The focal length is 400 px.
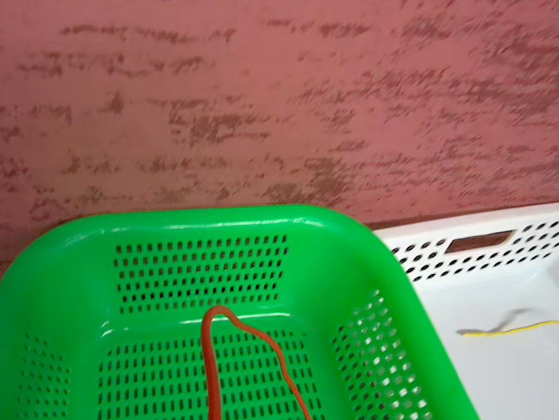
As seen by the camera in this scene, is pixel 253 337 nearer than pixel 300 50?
No

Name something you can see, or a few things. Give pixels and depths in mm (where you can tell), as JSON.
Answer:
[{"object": "red cable", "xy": [305, 412]}, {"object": "green basket", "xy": [201, 215], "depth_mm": 284}]

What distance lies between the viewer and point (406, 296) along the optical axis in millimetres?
275

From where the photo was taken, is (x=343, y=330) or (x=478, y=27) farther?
(x=343, y=330)

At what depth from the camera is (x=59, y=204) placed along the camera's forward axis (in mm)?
250

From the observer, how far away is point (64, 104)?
0.205 m

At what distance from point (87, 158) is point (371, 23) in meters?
0.173

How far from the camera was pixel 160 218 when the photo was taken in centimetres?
27.5

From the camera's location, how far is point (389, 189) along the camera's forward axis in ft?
1.092

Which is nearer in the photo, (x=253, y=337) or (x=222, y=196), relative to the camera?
(x=222, y=196)

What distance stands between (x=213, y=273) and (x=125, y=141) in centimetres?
12.1

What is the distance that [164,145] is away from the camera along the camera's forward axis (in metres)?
0.242

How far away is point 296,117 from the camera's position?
10.05 inches

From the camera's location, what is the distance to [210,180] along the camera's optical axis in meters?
0.274

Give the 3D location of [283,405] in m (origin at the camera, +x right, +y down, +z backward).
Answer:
(0.001, 0.139, -0.298)

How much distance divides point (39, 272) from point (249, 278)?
157 millimetres

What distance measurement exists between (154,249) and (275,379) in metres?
0.135

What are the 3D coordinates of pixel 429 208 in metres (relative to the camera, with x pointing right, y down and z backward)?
(0.123, 0.001, -0.366)
